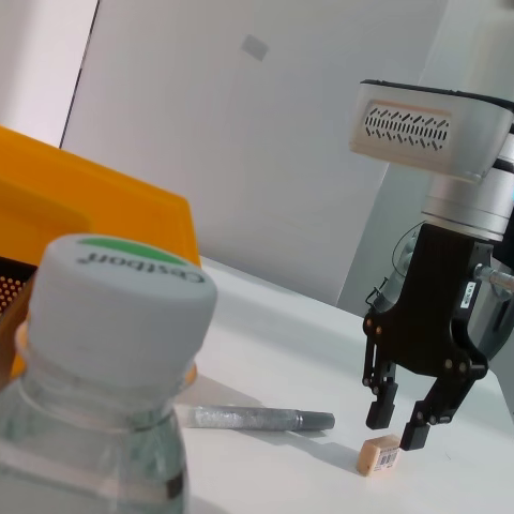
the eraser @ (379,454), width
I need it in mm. The eraser @ (379,454): about 32 mm.
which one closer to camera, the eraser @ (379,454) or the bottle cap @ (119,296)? The bottle cap is the nearer one.
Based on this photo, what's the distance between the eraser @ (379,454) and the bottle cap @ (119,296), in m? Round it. Around 0.36 m, point to point.
